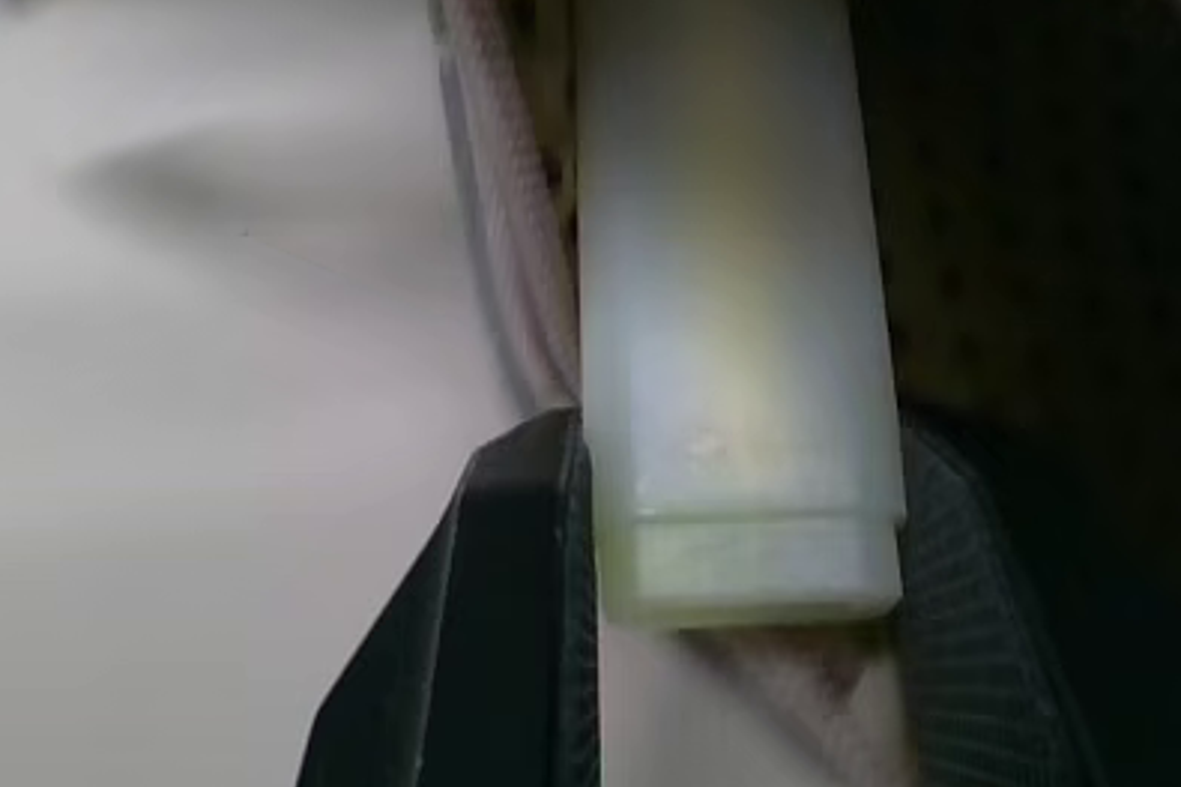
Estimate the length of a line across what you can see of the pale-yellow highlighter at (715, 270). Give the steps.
Physical span ≈ 2.3 cm
Endpoints: (578, 277), (876, 262)
Span in pixels = √((876 - 578)² + (277 - 262)²) = 298 px
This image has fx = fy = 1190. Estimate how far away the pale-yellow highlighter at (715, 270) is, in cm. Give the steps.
Depth = focal length × physical span / span in pixels = 1190 × 2.3 / 298 = 9.2 cm
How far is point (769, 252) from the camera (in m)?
0.087
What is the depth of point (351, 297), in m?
0.147
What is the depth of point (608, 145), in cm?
9.3
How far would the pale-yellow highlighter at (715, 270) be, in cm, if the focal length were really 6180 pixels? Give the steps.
Depth = focal length × physical span / span in pixels = 6180 × 2.3 / 298 = 47.7 cm
